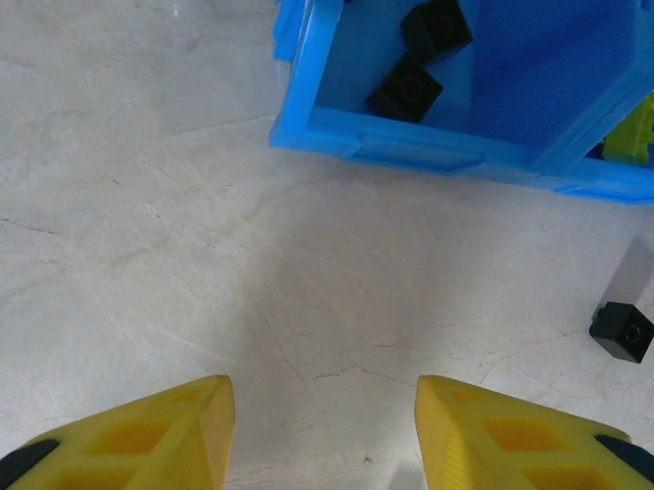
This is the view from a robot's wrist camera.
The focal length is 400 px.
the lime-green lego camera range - 28 cm
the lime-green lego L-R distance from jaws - right: 21 cm
